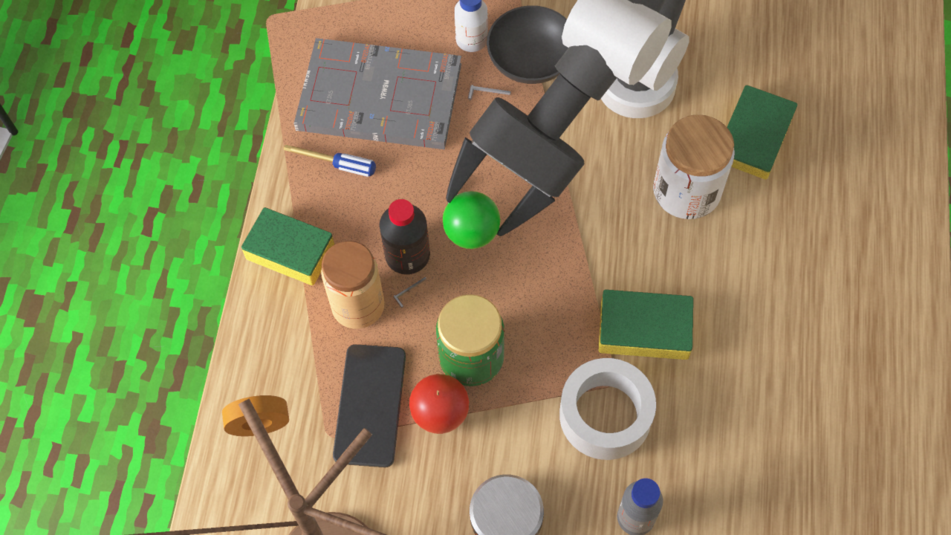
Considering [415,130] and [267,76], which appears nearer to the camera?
[415,130]

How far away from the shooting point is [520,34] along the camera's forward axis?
174.9 centimetres

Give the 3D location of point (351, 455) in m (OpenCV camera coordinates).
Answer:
(-0.122, 0.184, 1.230)

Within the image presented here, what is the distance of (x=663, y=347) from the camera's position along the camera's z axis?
1516mm

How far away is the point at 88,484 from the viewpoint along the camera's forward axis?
236.8 cm

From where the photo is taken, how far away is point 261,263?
1.60 meters

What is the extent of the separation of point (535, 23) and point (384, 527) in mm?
726

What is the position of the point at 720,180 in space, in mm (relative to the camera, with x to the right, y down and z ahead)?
(302, -108, 1551)

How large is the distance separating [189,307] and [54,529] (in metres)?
0.49

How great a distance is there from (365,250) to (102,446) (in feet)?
3.77

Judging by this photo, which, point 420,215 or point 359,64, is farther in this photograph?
point 359,64

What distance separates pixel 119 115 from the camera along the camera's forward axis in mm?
2720

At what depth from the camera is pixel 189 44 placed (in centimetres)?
279.8

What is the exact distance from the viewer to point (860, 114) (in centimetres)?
169.6

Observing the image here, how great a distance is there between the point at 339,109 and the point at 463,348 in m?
0.43

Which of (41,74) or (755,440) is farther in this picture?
(41,74)

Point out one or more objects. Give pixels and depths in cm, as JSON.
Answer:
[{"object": "can", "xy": [506, 507], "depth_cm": 143.7}, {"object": "screwdriver", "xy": [339, 160], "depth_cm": 165.1}]

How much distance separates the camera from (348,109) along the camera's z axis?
1688 millimetres
